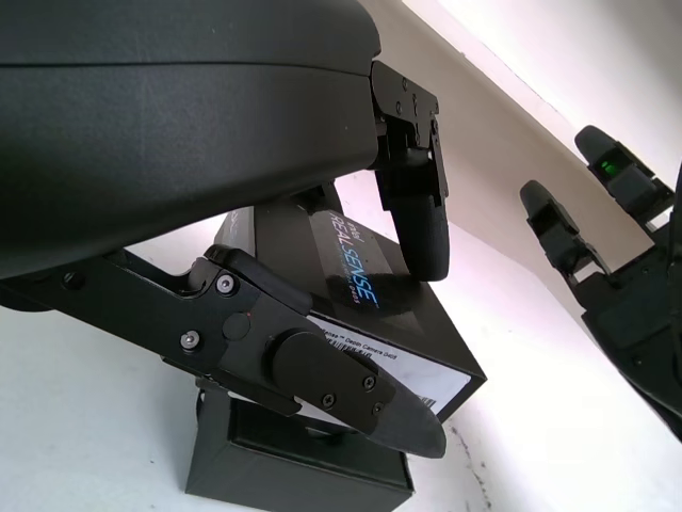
Question: Estimate the true distance between the surface at (599, 294) and the surface at (583, 248). Tell me briefly.
Answer: Around 6.8 cm.

Question: How far does the surface at (596, 314) lie from the point of view of this shot? Tell me briefly.
Answer: Roughly 31.9 cm.

Question: What depth would a depth sensor at the camera report for the surface at (599, 294)? Tell me briefly.
Answer: 32.4 cm.

Question: Determine whether the surface at (583, 248) is positioned at a distance of less than 70 cm from the camera. Answer yes or no.
Answer: Yes.

